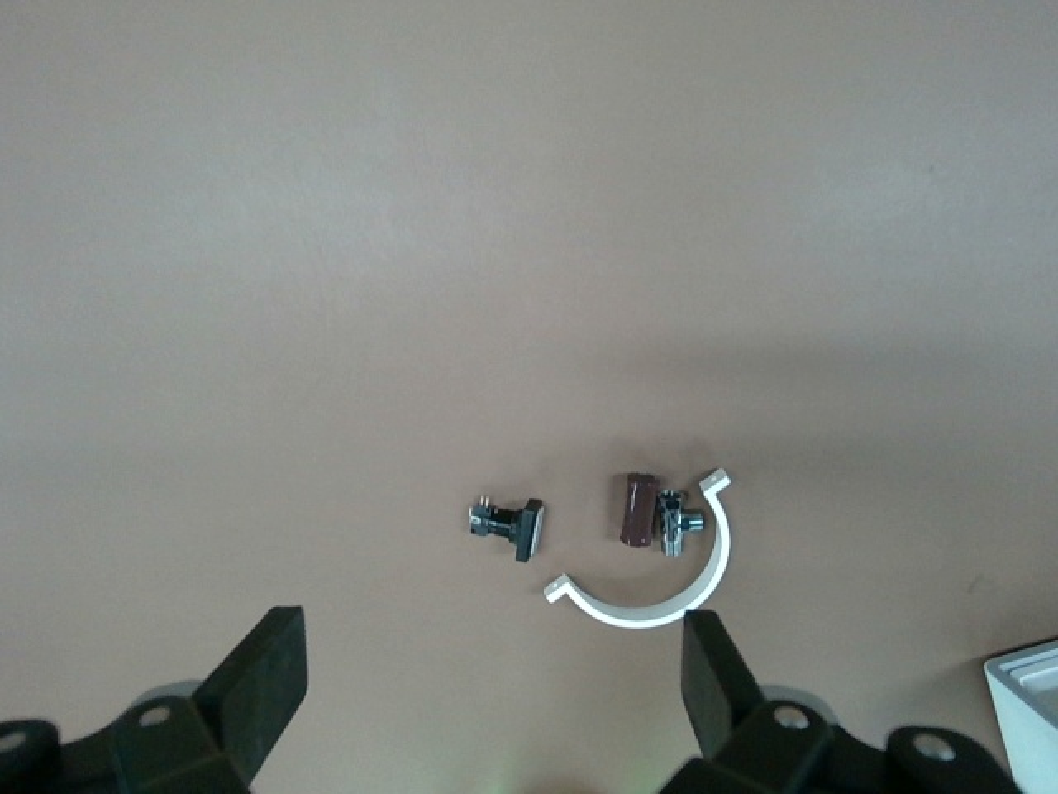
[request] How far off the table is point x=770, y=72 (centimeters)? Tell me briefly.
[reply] It's 0 centimeters up.
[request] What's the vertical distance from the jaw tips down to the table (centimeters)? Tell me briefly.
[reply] The tips are 41 centimeters up.
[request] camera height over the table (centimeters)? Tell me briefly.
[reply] It's 56 centimeters up.
